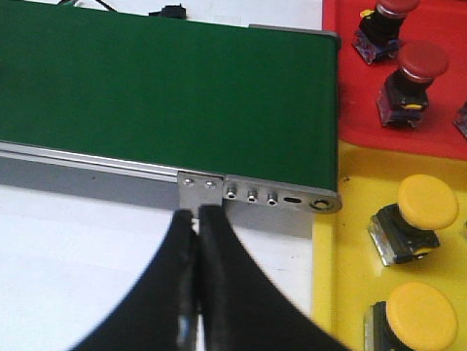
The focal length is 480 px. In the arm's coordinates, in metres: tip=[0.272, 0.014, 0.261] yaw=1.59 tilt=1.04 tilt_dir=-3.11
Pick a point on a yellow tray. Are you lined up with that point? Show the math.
Yellow tray: at (343, 283)
Going straight down, the gripper lands: below the image
Error right in the image ≈ 0.095 m
Error up in the image ≈ 0.078 m
Image right, in the arm's axes = (cos(yaw), sin(yaw)) = (cos(1.59), sin(1.59)) = (-0.019, 1.000)
Image up, in the arm's axes = (-sin(yaw), cos(yaw)) = (-1.000, -0.019)
Move = error right × image right + error up × image up = 0.095 × (-0.019, 1.000) + 0.078 × (-1.000, -0.019) = (-0.080, 0.094) m
Goal = tip + move = (0.272, 0.014) + (-0.080, 0.094) = (0.192, 0.108) m
Distance to move = √((-0.080)² + 0.094²) = 0.123 m
Lined up (within 0.02 m)? 0.123 ≥ 0.02, so no
